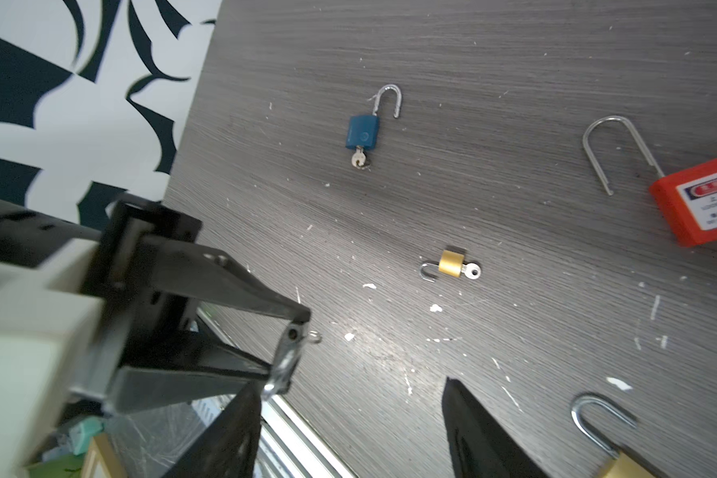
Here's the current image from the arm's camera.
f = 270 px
**With 400mm more along my pointing direction, would I still be short of the lock seen at (364, 123)? Return a boolean.**
false

**my fingertips and the smaller brass padlock seen at (453, 265): how far apart?**
about 187mm

**on the wrist cam picture how far up or down is the lock seen at (364, 123) from where the fingers aim**
up: 59mm

**Which direction and how far sideways to align the fingertips with the lock seen at (364, 123)?**
right: 16mm

